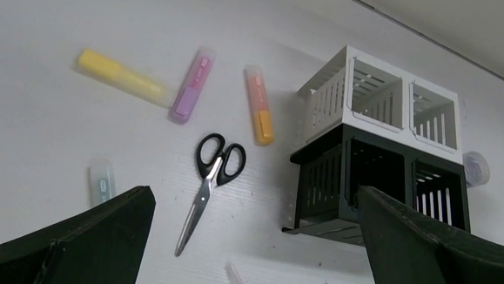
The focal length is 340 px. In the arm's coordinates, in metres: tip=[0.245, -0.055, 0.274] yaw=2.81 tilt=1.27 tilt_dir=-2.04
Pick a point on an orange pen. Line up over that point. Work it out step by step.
Orange pen: pixel (254, 78)
Spot straight below the gripper: (170, 247)
Offset right in the picture ~ 0.095 m
Offset up in the picture ~ 0.235 m
Picture right, in the arm's axes = (cos(yaw), sin(yaw)) = (cos(2.81), sin(2.81)) = (-0.946, 0.326)
Picture up, in the arm's axes = (-sin(yaw), cos(yaw)) = (-0.326, -0.946)
Move = offset right * picture right + offset up * picture up = 0.095 * (-0.946, 0.326) + 0.235 * (-0.326, -0.946) = (-0.166, -0.191) m
Goal = tip + move = (0.245, -0.055) + (-0.166, -0.191) = (0.079, -0.246) m
Distance to move = sqrt((-0.166)**2 + (-0.191)**2) = 0.253 m
Lined up before moving (within 0.02 m)? 0.253 >= 0.02, so no
